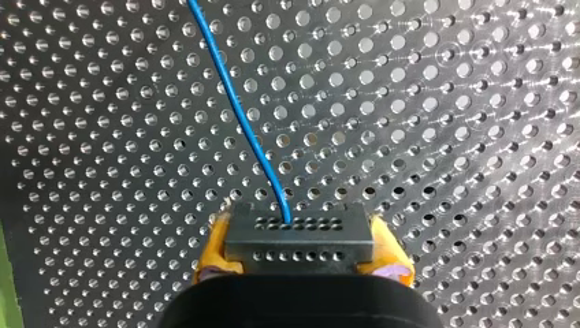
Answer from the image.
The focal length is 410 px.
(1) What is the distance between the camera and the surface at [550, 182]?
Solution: 10.5 inches
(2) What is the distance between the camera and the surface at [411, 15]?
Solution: 10.1 inches
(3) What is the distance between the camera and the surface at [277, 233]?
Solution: 4.9 inches
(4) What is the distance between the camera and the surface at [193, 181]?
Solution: 12.5 inches
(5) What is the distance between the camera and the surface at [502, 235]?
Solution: 11.1 inches
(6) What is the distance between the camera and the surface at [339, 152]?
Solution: 11.4 inches
